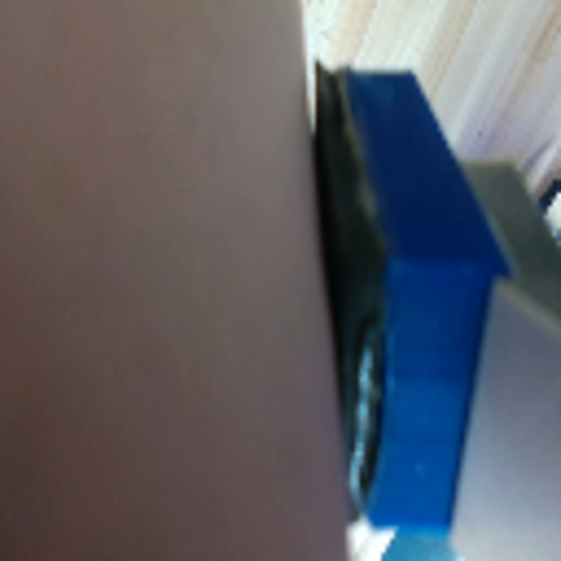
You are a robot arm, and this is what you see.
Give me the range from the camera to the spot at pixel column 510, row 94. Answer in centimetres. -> 59.3 cm.
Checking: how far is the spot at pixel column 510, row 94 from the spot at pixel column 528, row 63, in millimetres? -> 28 mm.
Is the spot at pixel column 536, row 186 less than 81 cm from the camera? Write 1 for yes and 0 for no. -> 1
